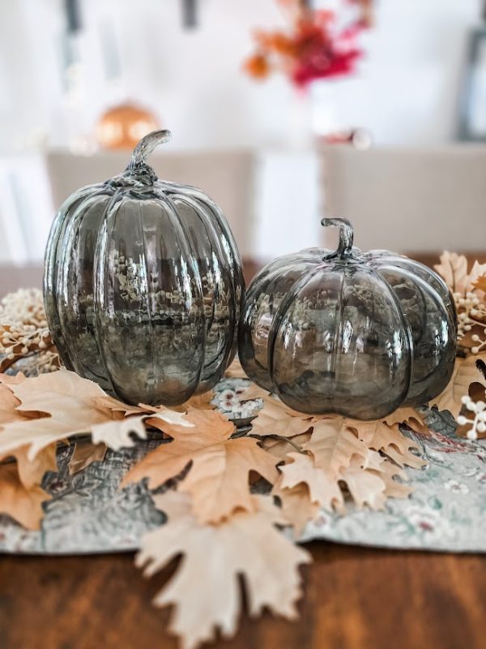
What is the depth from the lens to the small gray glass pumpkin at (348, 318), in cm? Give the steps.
Edge pixels: (240, 321), (457, 321)
Real size parallel to the image plane: about 16.1 cm
Apparent size = 457 - 240 = 217 px
Focal length: about 590 px
Depth = focal length * real size / apparent size = 590 * 16.1 / 217 = 43.8 cm
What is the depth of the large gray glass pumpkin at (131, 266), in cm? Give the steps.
Edge pixels: (152, 131), (152, 405)
Real size parallel to the image plane: about 21.2 cm
Apparent size = 405 - 131 = 274 px
Depth = focal length * real size / apparent size = 590 * 21.2 / 274 = 45.6 cm
